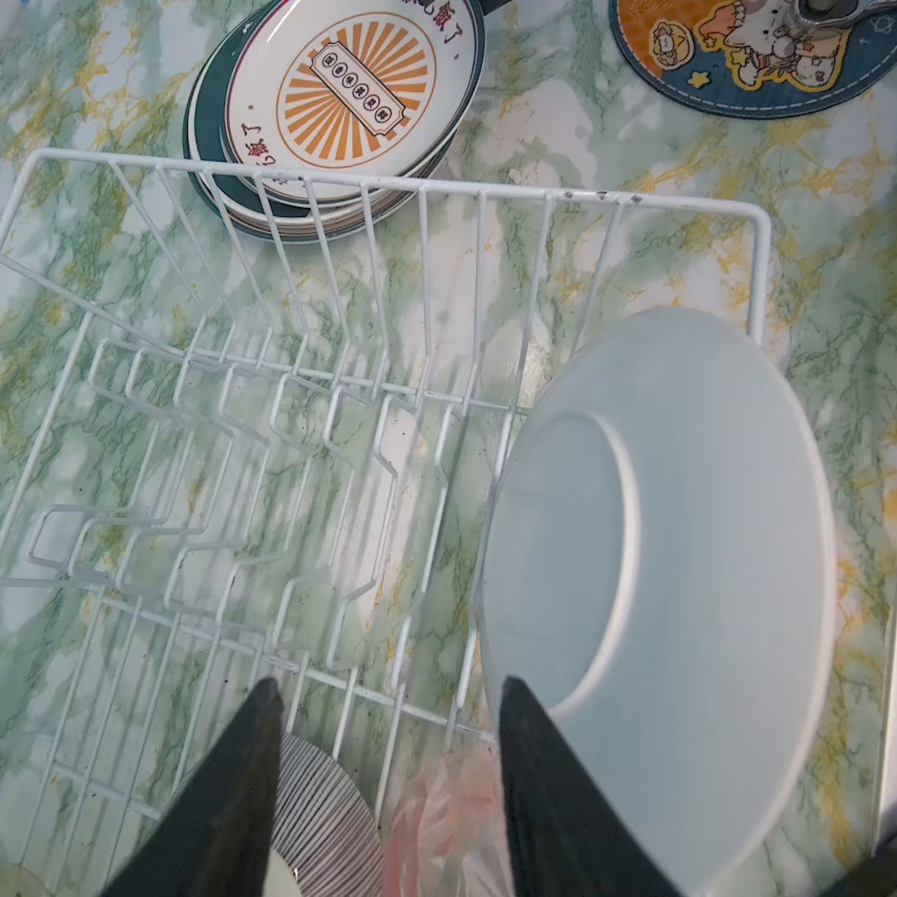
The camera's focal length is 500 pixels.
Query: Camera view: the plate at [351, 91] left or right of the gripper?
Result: left
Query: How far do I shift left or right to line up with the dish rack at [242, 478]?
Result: left 86 millimeters
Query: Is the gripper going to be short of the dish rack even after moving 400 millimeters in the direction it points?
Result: nope
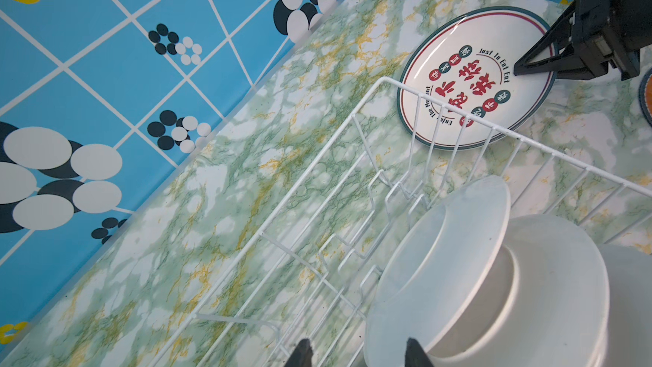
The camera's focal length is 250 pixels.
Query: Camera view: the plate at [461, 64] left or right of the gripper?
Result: right
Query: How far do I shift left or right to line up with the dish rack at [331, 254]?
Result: left 29 millimeters
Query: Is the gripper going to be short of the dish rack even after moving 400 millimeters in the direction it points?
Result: nope
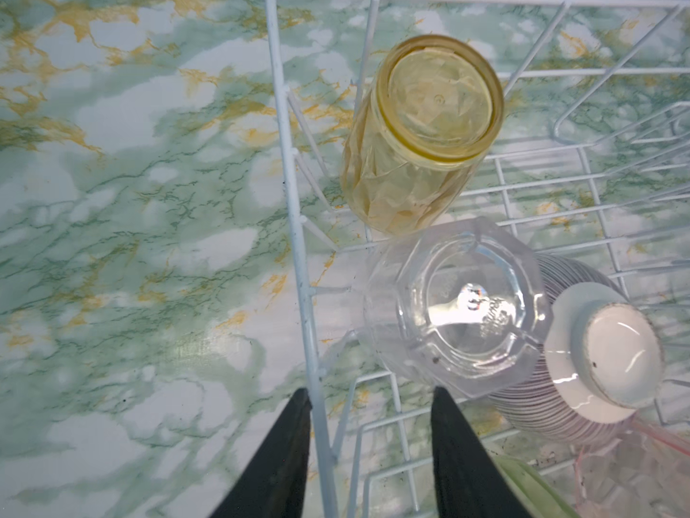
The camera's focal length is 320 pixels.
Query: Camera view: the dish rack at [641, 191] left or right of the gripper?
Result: right
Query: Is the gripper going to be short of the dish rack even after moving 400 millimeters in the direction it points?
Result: nope
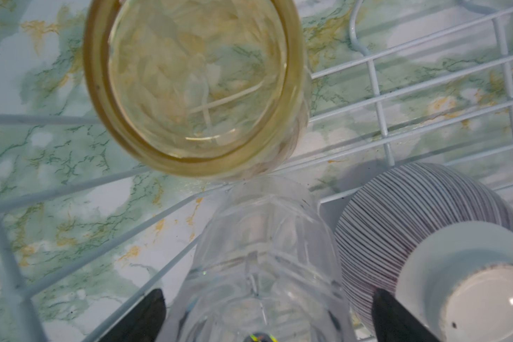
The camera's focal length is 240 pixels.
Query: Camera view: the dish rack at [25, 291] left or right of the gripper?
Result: left
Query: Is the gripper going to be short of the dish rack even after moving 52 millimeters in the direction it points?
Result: yep
